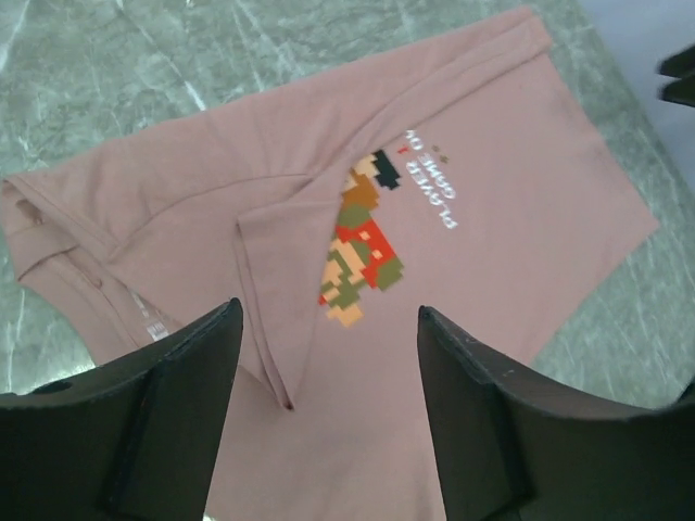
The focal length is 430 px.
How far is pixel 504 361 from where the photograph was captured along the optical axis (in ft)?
0.310

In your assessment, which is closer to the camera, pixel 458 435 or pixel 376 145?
pixel 458 435

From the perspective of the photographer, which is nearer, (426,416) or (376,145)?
(426,416)

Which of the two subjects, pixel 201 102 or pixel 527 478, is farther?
pixel 201 102

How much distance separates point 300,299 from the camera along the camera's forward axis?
0.341 metres

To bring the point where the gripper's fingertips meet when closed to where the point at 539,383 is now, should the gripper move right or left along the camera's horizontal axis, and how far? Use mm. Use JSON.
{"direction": "right", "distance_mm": 43}

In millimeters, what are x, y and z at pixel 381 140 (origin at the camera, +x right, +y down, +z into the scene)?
(35, -122, 422)

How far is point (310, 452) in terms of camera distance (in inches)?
12.59

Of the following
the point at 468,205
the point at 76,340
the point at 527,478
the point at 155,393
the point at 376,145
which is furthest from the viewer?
the point at 468,205

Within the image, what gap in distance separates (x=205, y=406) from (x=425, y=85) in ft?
1.442

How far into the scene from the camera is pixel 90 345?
0.280 metres

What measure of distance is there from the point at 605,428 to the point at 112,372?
0.281ft

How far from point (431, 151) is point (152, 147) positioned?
270mm

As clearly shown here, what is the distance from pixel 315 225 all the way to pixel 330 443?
17.4 centimetres

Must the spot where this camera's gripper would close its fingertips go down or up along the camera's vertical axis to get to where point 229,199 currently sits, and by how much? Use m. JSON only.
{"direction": "up", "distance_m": 0.069}

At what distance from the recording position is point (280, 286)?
13.26 inches

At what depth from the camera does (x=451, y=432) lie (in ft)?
0.335

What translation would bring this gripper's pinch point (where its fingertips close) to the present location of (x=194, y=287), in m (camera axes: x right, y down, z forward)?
(-0.105, 0.000, 0.163)

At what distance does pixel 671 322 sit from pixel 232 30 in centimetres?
62.1

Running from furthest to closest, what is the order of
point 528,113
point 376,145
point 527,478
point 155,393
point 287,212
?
point 528,113, point 376,145, point 287,212, point 155,393, point 527,478

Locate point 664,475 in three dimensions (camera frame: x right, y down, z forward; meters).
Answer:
(0.029, 0.020, 0.039)

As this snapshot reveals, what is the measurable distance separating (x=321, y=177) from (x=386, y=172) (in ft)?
0.247

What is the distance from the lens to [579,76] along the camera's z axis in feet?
1.986

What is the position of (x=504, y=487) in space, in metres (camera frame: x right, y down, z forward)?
(0.026, 0.036, 0.068)

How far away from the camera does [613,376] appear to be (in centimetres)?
47.4

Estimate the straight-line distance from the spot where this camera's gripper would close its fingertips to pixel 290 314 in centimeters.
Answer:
19.1

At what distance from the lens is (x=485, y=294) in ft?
1.403
